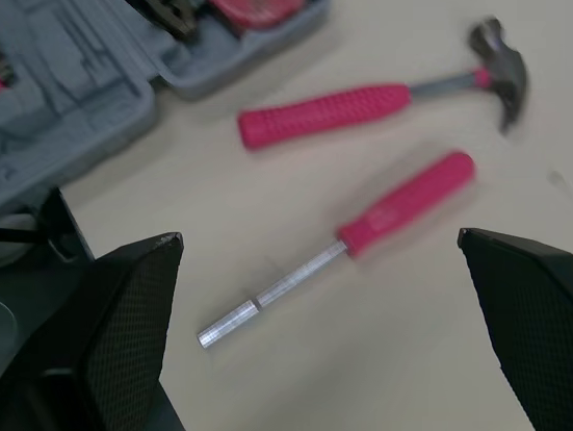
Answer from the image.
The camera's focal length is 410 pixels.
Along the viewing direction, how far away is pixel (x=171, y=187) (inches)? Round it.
It's roughly 9in from the lens.

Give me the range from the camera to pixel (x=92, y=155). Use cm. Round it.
It's about 23cm away.

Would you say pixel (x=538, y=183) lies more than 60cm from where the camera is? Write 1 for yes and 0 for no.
0

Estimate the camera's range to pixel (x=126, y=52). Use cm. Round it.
Close to 24cm.

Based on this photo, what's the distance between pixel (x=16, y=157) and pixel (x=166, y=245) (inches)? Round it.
Best guess: 8in.

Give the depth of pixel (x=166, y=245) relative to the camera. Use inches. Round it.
Roughly 4in from the viewpoint.

